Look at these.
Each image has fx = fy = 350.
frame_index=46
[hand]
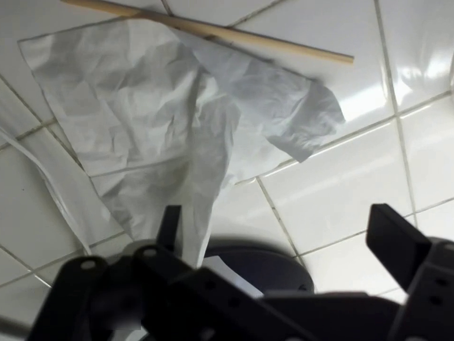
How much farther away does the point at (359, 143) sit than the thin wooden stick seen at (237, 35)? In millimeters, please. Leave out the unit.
58
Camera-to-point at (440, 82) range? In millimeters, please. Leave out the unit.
248
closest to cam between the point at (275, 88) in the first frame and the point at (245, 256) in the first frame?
point at (275, 88) in the first frame
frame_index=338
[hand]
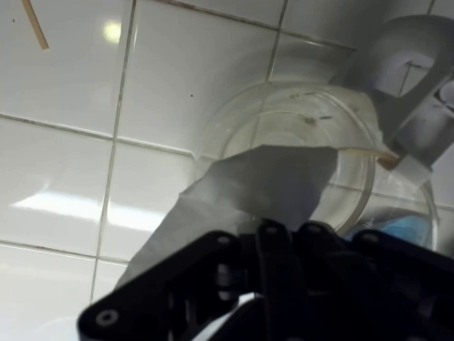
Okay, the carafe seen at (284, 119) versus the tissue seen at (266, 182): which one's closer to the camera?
tissue
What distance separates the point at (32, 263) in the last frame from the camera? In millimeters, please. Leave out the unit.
312
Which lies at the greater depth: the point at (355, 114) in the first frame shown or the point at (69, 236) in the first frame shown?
point at (69, 236) in the first frame shown
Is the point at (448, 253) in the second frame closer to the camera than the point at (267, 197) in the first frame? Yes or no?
No.
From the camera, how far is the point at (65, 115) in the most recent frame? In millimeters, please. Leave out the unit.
276
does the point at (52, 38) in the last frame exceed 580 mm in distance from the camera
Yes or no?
No.
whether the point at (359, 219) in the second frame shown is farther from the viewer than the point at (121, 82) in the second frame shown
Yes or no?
Yes.
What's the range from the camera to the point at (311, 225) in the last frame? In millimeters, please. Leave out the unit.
132
